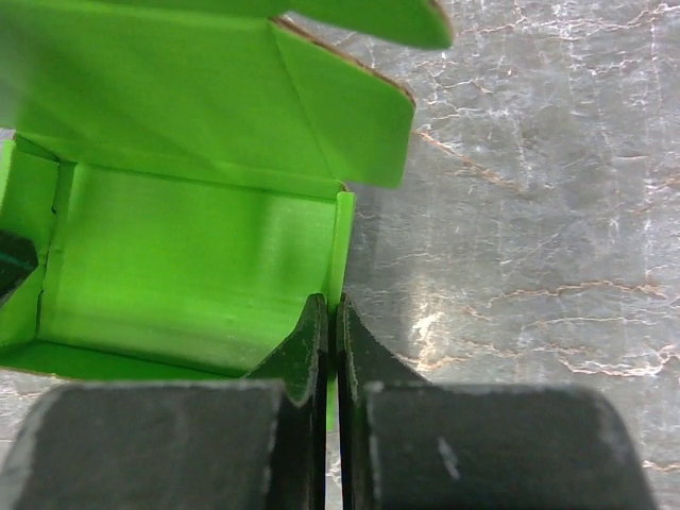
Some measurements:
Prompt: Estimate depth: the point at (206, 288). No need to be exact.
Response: Its depth is about 16 centimeters.

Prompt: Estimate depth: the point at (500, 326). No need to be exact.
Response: Its depth is about 16 centimeters.

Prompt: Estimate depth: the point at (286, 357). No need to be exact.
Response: Its depth is about 9 centimeters.

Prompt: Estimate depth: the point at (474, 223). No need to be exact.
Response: Its depth is about 16 centimeters.

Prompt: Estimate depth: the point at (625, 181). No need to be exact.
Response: Its depth is about 16 centimeters.

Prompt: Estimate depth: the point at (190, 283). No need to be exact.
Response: Its depth is about 16 centimeters.

